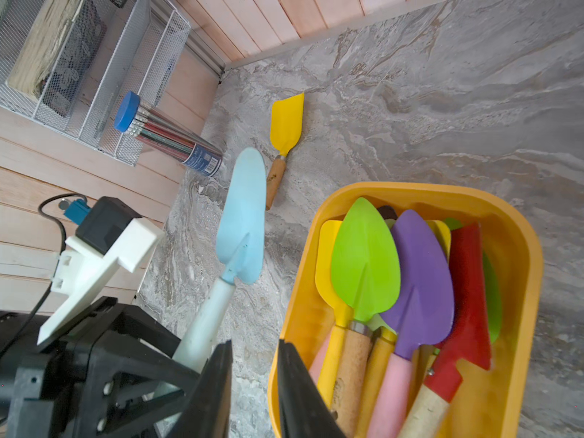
Say which is more distant from the camera: the spot at (115, 95) or the yellow shovel at (286, 121).
A. the yellow shovel at (286, 121) B. the spot at (115, 95)

B

Checking: how far is the spot at (162, 280) from my camera right now?
A. 53 cm B. 28 cm

A

Of the two, the spot at (485, 45) and the spot at (308, 81), which is closest to the camera?
A. the spot at (485, 45) B. the spot at (308, 81)

A

